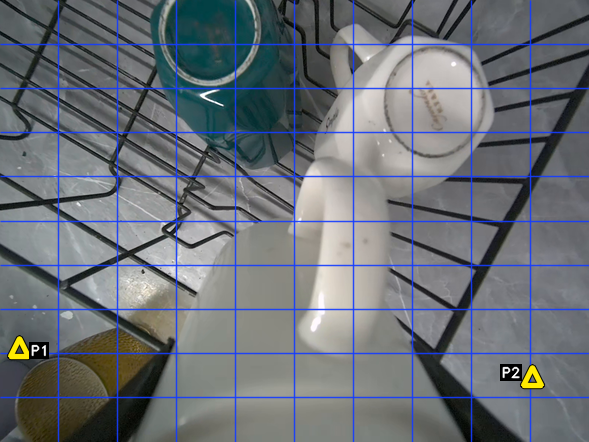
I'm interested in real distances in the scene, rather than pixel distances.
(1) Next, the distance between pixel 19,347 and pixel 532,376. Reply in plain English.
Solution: It's about 53.5 centimetres.
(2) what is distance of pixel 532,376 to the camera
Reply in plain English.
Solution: I'd estimate 25.7 centimetres.
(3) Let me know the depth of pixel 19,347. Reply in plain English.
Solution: Estimated at 26.5 centimetres.
